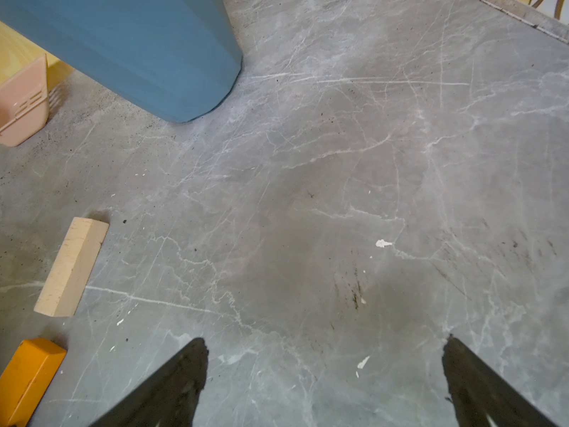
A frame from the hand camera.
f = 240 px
The side-to-side move that centers the gripper on the plain tan wooden bar at (74, 263) is 20.5 cm to the left.
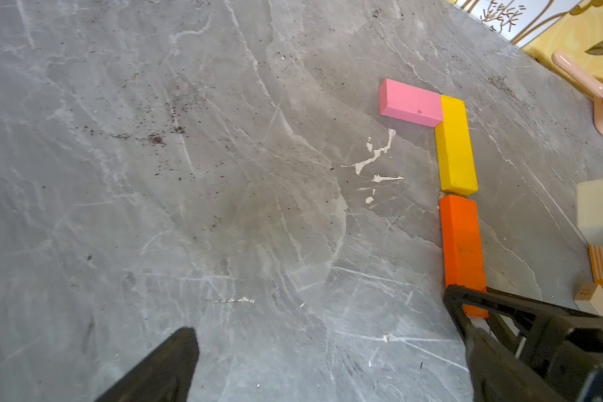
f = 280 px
The side-to-side move that centers the gripper on the orange bar at (462, 254) is 11.0 cm to the right.
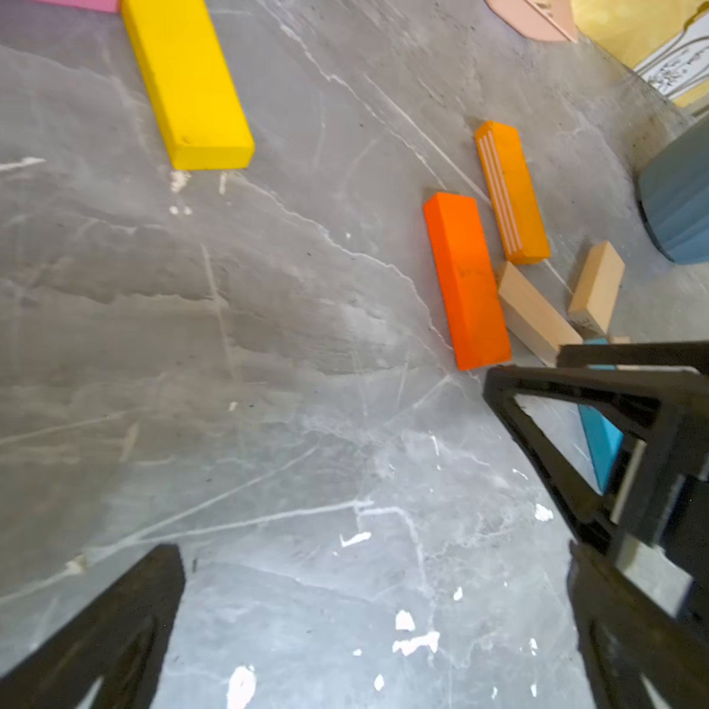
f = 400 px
The side-to-side move that centers the gripper on the lighter orange block at (500, 141) is 8.6 cm to the right.
